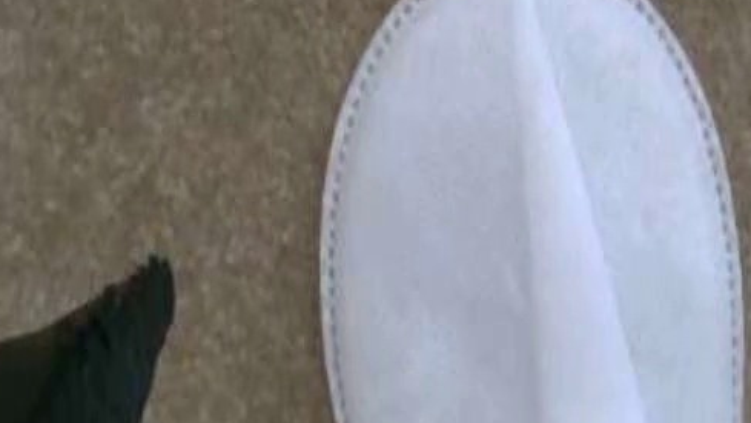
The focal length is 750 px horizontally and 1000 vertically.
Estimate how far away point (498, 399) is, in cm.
20.7
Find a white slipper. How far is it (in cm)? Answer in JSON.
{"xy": [535, 297], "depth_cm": 20.6}
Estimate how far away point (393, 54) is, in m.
0.210
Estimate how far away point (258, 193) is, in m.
0.215
